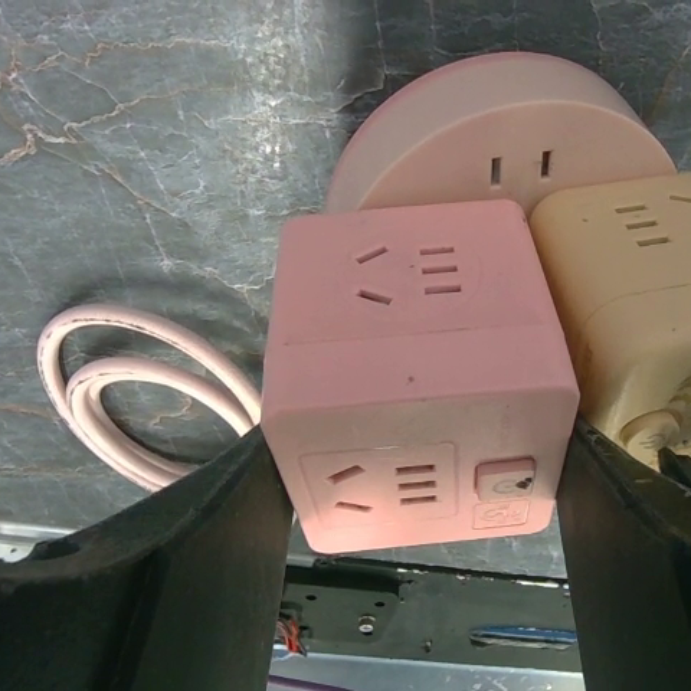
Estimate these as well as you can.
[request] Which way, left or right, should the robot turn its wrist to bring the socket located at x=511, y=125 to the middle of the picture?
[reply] right
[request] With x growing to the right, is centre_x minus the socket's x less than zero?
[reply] yes
